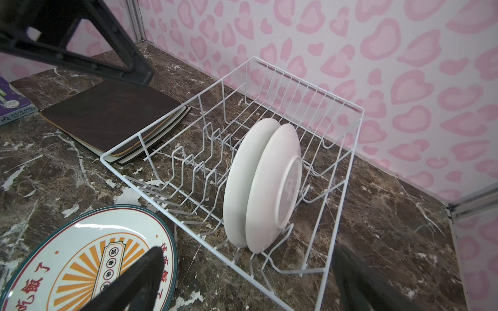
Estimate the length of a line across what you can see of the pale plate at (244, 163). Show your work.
True span ≈ 16.1 cm
Edges: (229, 240), (263, 119)
Span in the image = √((263 - 229)² + (240 - 119)²) = 126 px
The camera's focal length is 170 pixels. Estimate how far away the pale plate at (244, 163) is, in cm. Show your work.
Distance = focal length × true span / span in the image = 170 × 16.1 / 126 = 21.7 cm
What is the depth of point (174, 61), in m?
0.632
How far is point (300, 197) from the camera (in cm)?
39.6
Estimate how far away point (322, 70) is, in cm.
46.3
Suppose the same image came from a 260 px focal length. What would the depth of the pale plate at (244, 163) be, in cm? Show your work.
Distance = focal length × true span / span in the image = 260 × 16.1 / 126 = 33.2 cm
